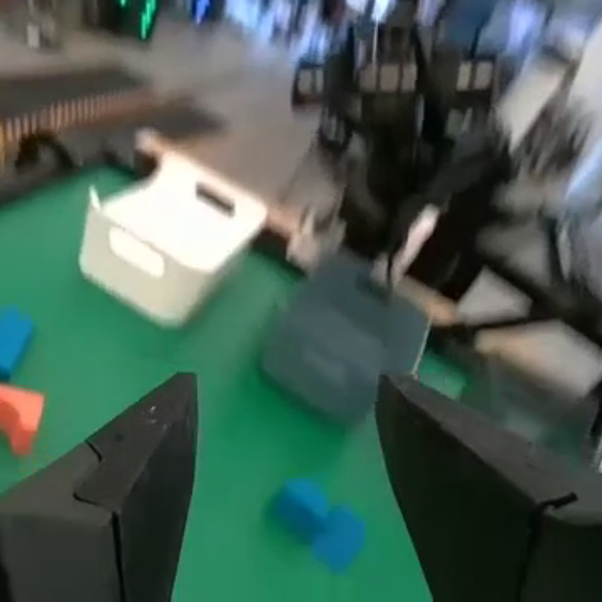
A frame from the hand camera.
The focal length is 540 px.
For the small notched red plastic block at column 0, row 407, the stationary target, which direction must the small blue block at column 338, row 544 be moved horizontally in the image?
Left.
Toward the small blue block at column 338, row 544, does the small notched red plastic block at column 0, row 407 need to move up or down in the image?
Down.
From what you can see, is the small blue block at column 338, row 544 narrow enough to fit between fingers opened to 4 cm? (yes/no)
Yes.
